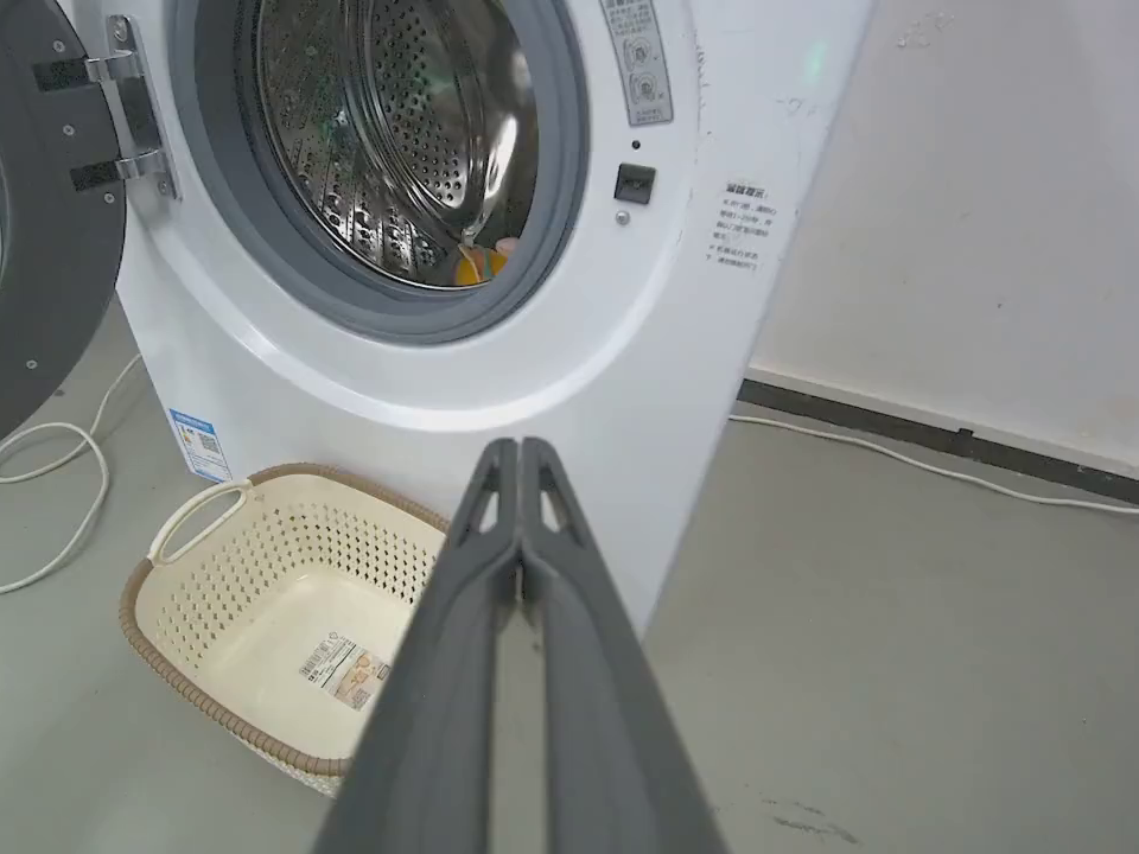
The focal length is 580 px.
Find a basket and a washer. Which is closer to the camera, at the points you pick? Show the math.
Basket: pixel (267, 612), depth ≈ 64.7 cm
Washer: pixel (426, 209), depth ≈ 83.9 cm
Depths: 64.7 < 83.9
Closer: basket
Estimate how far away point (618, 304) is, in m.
0.409
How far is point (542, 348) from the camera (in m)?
0.457
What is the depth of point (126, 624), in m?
0.466
